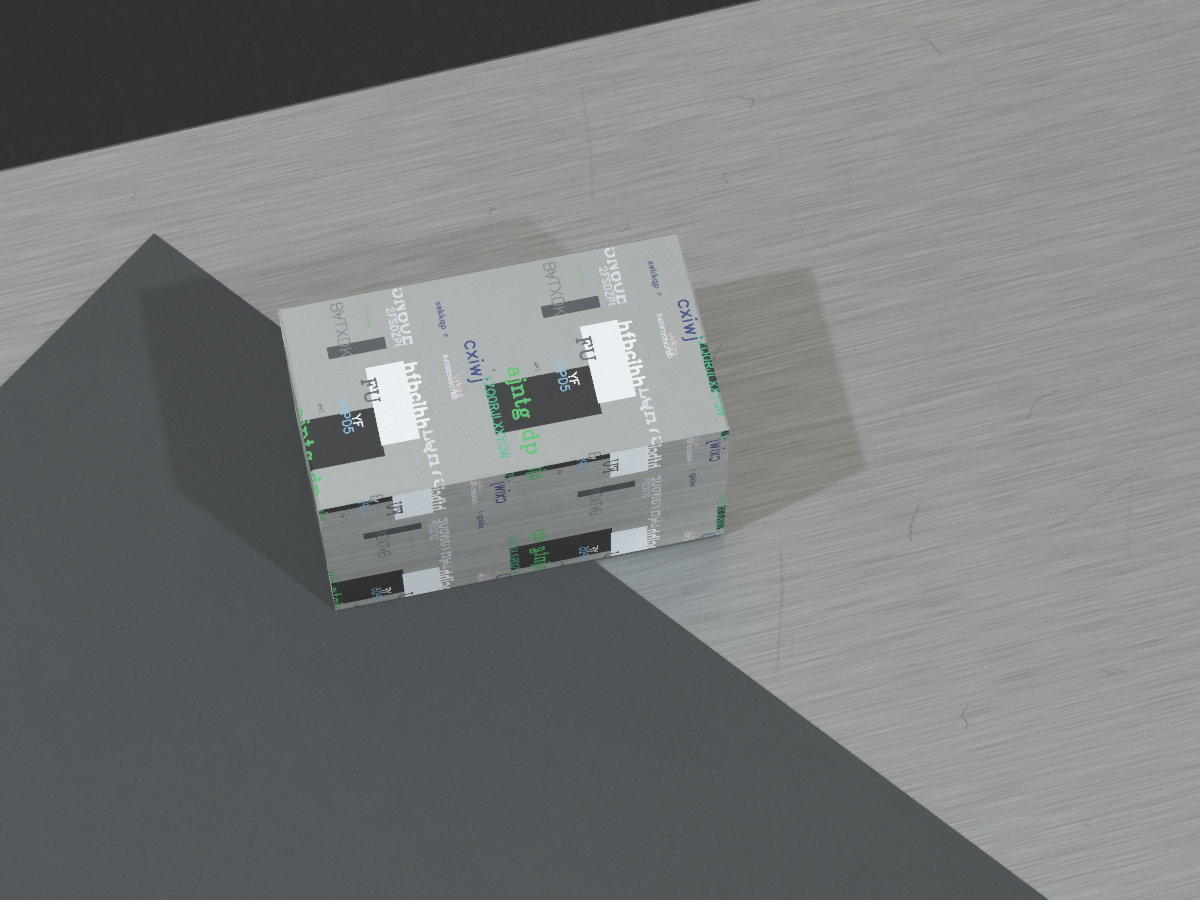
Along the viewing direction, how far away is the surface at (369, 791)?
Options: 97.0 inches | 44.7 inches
44.7 inches
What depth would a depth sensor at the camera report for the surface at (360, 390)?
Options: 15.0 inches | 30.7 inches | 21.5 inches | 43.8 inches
43.8 inches
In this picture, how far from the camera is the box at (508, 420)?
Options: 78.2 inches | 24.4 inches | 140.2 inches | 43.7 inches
43.7 inches
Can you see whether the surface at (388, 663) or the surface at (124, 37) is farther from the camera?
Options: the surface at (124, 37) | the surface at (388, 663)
the surface at (124, 37)
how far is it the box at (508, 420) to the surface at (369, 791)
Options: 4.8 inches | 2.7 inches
4.8 inches
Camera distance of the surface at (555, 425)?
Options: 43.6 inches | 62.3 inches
43.6 inches
